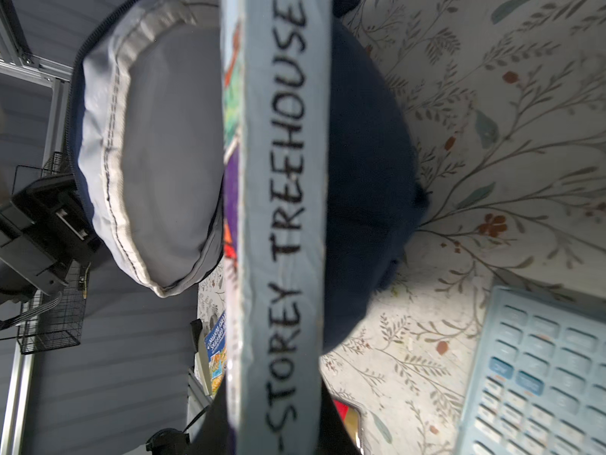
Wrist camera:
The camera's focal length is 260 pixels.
**Question:** Checking: how far is the point at (553, 52) from my camera right now, in centimeters?
**Answer:** 17.6 centimetres

**Question:** At what distance from the camera does the point at (124, 377) appear, in centimeters?
**Answer:** 60.8 centimetres

**Question:** Camera-to-point at (463, 87) range, in centimeters?
**Answer:** 21.4 centimetres

